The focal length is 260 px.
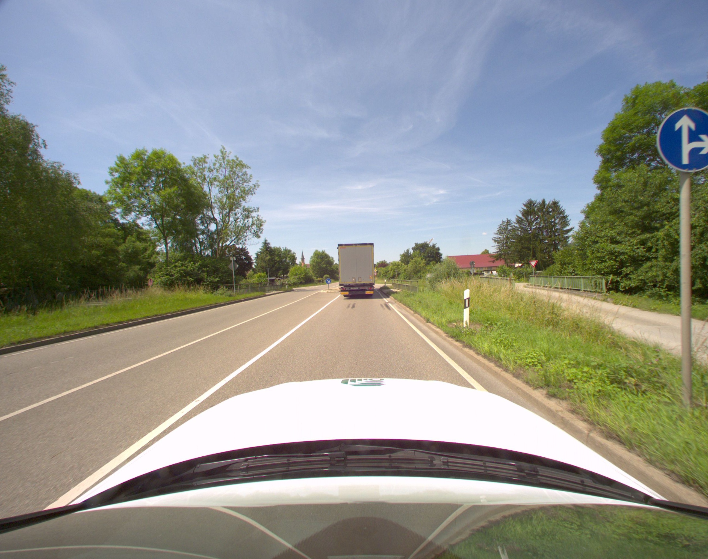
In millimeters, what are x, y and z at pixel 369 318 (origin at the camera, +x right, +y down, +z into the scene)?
(410, 1509, 9934)

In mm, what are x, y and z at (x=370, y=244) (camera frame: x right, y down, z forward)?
(805, -2314, 18523)

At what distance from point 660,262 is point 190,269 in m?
29.4

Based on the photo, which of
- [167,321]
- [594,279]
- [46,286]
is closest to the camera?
[167,321]

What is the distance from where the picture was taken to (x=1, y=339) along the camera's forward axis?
6318mm

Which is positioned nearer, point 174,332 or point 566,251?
point 174,332

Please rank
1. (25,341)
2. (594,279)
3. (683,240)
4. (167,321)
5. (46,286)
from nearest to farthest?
(25,341), (167,321), (683,240), (594,279), (46,286)

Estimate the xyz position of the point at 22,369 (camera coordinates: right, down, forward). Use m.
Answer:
(-6.20, 1.67, 4.88)

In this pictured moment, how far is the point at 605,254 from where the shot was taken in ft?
52.3

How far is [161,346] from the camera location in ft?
21.0

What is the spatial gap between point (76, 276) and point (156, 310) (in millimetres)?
29005

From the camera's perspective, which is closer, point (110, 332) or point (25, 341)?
point (25, 341)

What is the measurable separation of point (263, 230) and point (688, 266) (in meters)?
36.9

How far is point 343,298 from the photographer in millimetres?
19310

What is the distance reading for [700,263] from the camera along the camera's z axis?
456 inches

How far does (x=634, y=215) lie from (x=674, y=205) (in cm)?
220

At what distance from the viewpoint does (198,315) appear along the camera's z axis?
485 inches

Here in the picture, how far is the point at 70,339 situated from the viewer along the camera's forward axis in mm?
7452

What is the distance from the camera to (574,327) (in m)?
5.71

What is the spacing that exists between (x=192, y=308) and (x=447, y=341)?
1266cm

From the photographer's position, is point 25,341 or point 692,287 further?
point 692,287

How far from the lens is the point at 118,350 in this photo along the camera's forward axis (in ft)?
19.9

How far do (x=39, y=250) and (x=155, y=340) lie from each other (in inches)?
507
